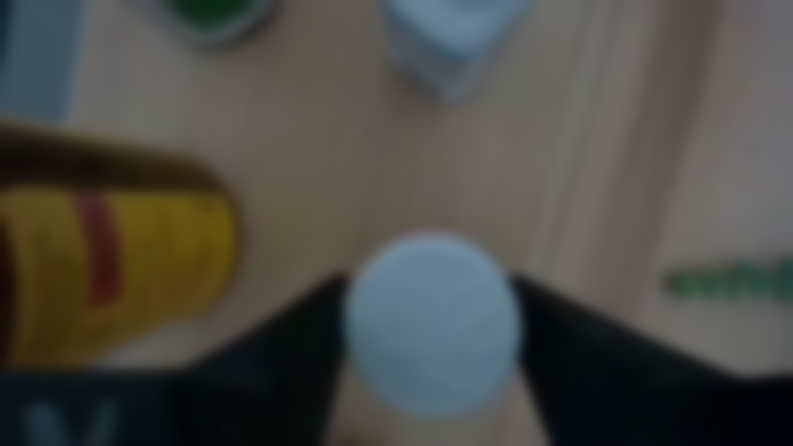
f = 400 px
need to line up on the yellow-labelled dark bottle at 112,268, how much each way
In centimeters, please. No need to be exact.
8 cm left / 2 cm up
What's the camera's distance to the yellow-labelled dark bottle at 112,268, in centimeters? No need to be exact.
9 cm
